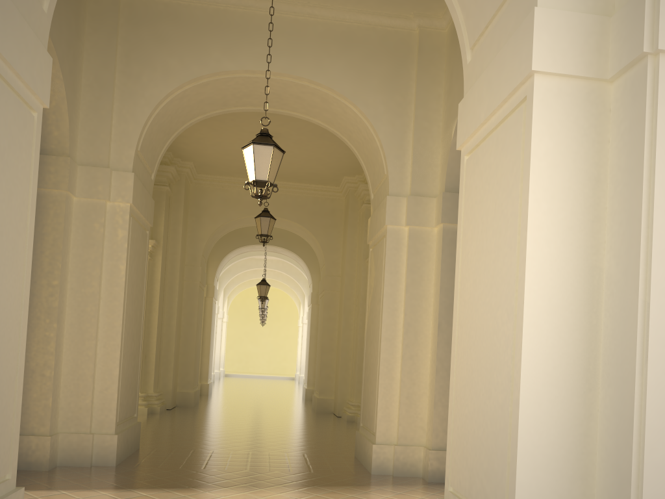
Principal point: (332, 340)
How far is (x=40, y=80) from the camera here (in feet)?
14.9

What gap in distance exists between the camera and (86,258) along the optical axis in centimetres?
762

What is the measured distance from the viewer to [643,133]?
3.46m

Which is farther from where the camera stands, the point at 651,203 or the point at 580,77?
the point at 580,77

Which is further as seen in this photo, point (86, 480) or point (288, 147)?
point (288, 147)

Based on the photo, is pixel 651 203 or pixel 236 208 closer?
pixel 651 203

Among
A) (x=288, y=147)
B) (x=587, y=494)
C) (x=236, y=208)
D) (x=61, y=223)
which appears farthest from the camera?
(x=236, y=208)

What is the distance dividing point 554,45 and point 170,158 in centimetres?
1258

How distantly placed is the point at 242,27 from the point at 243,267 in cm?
2208

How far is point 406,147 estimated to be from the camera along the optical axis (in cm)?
829

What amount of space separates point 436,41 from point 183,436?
25.7 ft

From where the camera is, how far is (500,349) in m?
4.04

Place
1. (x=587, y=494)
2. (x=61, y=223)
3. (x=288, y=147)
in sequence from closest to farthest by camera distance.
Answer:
(x=587, y=494) < (x=61, y=223) < (x=288, y=147)

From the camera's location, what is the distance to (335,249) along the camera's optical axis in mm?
16728

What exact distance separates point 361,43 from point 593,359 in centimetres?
643

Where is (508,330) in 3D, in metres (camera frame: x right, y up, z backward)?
(1.21, 0.07, -3.93)

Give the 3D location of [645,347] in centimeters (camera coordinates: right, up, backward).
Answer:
(188, -4, -341)

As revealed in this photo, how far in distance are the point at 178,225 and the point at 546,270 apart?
42.7ft

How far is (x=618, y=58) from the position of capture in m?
3.68

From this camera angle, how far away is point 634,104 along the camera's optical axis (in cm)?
357

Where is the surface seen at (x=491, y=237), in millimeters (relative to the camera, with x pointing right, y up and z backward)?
(1210, 780, -4317)

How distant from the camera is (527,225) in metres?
3.73

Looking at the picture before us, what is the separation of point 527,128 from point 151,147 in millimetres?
6371
